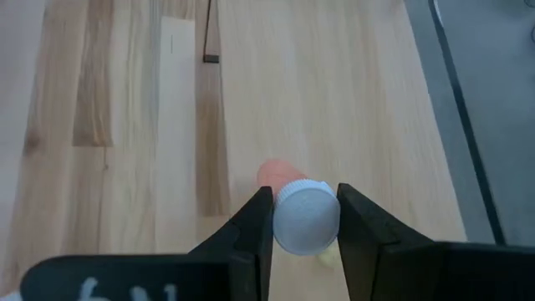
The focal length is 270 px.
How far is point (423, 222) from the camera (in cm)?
22.1
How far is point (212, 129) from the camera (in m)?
0.346
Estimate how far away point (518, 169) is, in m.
1.658
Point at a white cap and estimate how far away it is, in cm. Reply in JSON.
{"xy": [307, 206], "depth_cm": 9.4}
